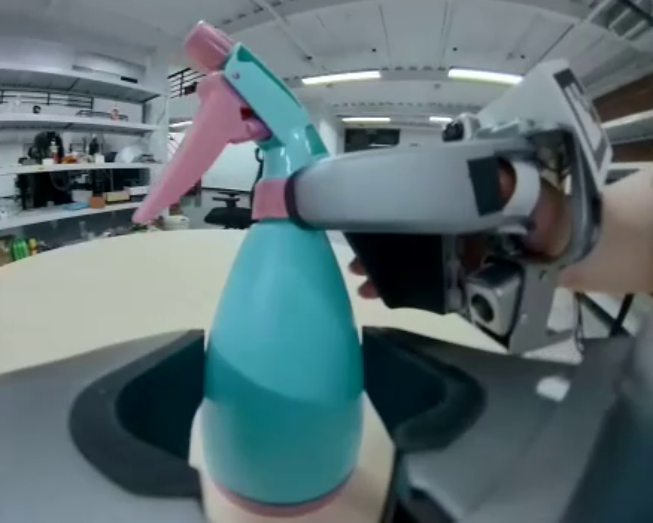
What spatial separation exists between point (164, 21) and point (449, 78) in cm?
427.6

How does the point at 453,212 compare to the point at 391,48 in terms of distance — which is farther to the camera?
the point at 391,48

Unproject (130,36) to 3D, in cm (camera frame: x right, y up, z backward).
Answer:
(-221.7, 261.4, -115.8)

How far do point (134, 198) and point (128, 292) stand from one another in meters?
2.266

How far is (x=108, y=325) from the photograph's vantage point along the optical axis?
232 millimetres

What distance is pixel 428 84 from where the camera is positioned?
333.1 cm

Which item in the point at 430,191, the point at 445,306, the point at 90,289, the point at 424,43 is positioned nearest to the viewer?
the point at 430,191

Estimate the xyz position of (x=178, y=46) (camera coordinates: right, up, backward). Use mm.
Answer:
(-1898, 2873, -1729)

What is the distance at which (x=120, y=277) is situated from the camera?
34.1cm

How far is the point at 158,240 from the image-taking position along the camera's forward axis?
21.27 inches

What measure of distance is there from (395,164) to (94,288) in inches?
19.79

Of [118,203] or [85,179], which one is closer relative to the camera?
[118,203]

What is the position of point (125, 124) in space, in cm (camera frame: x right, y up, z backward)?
(-188.6, 126.3, -134.1)

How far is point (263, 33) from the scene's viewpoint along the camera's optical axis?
6.326 feet

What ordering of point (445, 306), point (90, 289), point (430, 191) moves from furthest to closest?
point (90, 289) → point (445, 306) → point (430, 191)

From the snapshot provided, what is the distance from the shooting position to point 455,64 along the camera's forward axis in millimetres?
2548

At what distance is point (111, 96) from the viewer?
130.2 cm

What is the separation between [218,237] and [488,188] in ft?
2.254

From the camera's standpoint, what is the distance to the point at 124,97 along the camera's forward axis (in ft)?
4.728

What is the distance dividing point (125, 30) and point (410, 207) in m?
3.634

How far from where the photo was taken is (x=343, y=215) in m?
0.084

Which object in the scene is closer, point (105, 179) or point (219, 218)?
point (219, 218)

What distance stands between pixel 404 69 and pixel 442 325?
14.047ft
